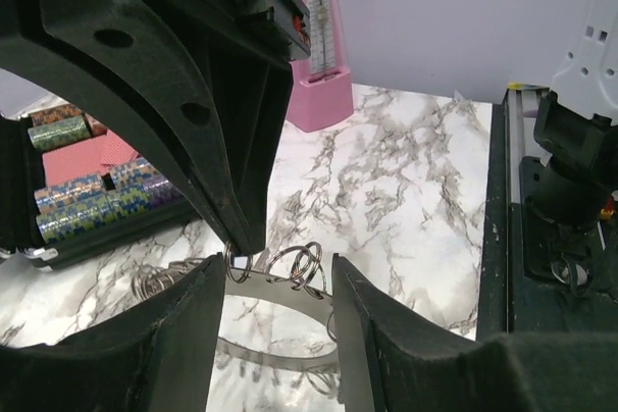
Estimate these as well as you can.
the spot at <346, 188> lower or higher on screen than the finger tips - higher
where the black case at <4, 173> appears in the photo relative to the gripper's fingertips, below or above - above
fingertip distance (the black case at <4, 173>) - 44.3 cm
